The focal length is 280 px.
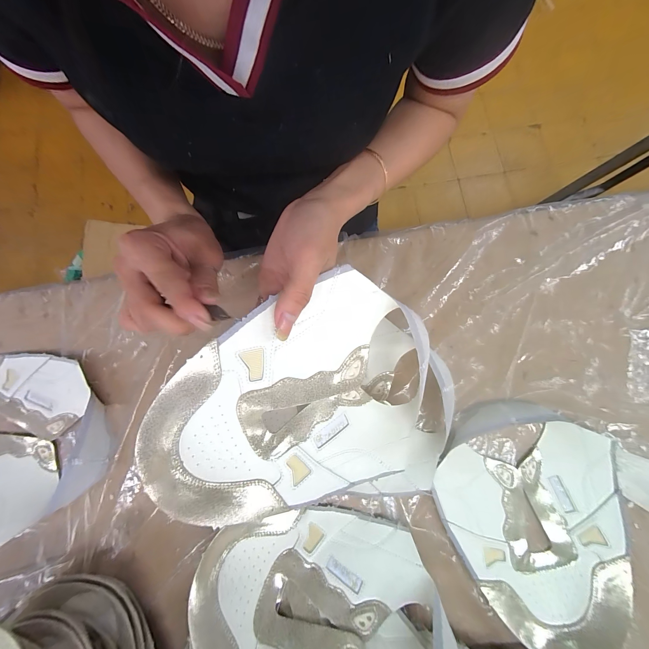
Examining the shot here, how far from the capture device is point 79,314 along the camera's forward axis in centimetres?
32.0

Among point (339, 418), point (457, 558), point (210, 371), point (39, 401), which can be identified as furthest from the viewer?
point (39, 401)

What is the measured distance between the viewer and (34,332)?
318 mm

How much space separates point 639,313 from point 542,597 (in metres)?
0.32

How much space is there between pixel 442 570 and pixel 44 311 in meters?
0.51

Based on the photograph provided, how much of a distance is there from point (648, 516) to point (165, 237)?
0.51 m

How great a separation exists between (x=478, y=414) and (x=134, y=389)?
37.3 centimetres

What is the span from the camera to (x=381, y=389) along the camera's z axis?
30.3 cm

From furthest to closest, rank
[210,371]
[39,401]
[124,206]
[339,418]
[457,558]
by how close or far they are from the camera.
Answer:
[124,206]
[39,401]
[457,558]
[339,418]
[210,371]

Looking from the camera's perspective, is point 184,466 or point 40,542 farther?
point 40,542

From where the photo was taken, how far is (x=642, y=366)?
11.84 inches

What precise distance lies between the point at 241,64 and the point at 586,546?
49.4 centimetres

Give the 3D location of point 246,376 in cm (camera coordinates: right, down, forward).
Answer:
(-5.3, 3.5, 18.8)

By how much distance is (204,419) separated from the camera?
0.620 feet

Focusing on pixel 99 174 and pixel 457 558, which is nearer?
pixel 457 558

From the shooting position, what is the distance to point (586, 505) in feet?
0.89

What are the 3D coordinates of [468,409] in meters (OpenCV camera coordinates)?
(0.154, 0.091, 0.295)

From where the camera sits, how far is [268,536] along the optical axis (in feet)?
0.89

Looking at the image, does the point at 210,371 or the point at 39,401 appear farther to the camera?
the point at 39,401

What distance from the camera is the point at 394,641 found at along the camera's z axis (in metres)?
0.23

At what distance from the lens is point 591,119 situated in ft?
3.82

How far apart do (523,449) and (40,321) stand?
558 mm

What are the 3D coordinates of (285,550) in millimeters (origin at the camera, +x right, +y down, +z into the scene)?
(-38, 217, 266)
